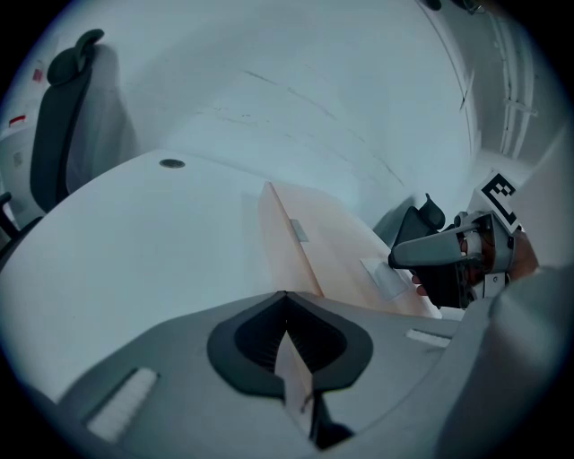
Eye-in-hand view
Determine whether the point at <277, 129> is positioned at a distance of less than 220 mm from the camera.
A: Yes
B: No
B

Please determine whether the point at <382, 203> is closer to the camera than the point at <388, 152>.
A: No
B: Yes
A

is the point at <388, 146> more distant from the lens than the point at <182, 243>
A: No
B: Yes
B

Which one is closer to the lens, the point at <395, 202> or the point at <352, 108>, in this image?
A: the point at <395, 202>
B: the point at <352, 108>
B

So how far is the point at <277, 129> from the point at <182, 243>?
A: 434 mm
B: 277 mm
A

